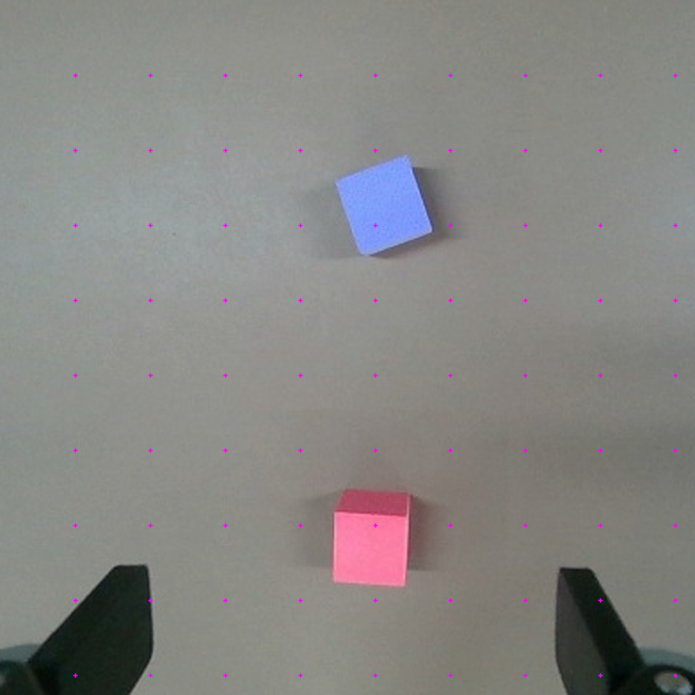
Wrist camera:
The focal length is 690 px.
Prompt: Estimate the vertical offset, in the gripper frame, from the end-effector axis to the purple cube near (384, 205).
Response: 140 mm up

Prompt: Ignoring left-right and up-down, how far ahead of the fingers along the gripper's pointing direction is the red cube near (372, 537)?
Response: around 401 mm

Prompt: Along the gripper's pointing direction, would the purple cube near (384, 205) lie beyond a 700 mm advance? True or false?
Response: false

